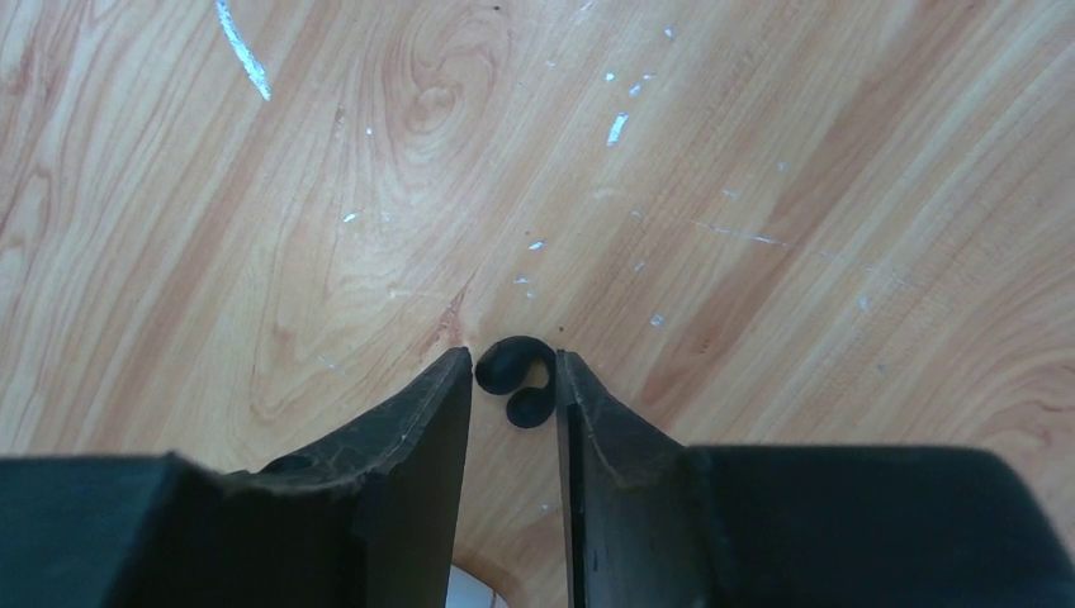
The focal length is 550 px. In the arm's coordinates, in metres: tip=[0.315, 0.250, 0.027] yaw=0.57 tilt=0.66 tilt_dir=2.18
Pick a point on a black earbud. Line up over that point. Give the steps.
Black earbud: pixel (505, 364)
Spot straight below the gripper: (512, 357)
Error right in the image ≈ -0.002 m
Error up in the image ≈ -0.002 m
Image right, in the arm's axes = (cos(yaw), sin(yaw)) = (cos(0.57), sin(0.57)) = (0.842, 0.540)
Image up, in the arm's axes = (-sin(yaw), cos(yaw)) = (-0.540, 0.842)
Move = error right · image right + error up · image up = -0.002 · (0.842, 0.540) + (-0.002) · (-0.540, 0.842) = (-0.001, -0.003) m
New position = tip + move = (0.315, 0.250) + (-0.001, -0.003) = (0.314, 0.247) m
Distance to move = √((-0.001)² + (-0.003)²) = 0.003 m
Lined up before the move (within 0.02 m)? 0.003 < 0.02, so yes
